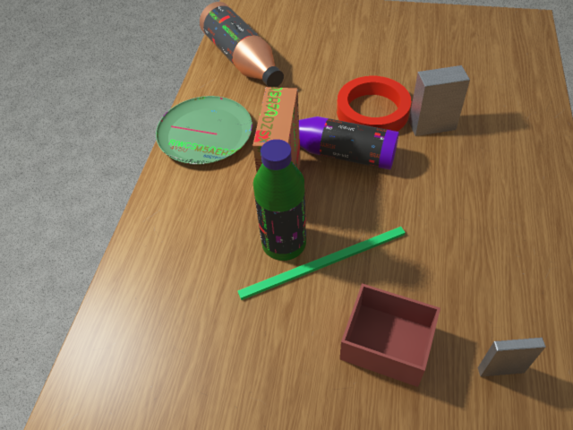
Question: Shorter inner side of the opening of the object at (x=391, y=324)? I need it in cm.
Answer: Around 6.5 cm

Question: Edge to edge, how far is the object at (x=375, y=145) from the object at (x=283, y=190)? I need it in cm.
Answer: Around 11.0 cm

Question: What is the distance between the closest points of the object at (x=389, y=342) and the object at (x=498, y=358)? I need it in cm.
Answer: Around 5.2 cm

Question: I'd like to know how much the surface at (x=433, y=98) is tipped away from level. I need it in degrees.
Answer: Around 90°

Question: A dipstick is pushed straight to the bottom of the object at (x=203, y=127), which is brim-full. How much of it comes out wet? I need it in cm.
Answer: Around 1.1 cm

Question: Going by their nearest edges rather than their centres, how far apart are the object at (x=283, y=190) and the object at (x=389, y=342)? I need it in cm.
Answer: Around 9.4 cm

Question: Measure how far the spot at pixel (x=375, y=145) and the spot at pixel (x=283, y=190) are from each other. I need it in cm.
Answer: Around 19.4 cm

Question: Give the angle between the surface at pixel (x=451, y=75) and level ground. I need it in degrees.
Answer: Around 0°

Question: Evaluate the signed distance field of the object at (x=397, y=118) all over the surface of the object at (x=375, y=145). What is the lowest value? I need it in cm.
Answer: Around 1.6 cm

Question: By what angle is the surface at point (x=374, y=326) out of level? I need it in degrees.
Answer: Around 0°

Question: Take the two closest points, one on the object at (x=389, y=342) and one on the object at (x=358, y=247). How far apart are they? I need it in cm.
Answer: Around 5.9 cm

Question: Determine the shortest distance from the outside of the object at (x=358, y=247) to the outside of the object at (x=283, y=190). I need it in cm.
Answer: Around 1.6 cm

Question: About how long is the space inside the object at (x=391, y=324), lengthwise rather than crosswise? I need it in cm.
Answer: Around 7.8 cm

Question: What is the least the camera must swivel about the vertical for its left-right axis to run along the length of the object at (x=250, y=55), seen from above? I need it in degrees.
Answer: Around 58°

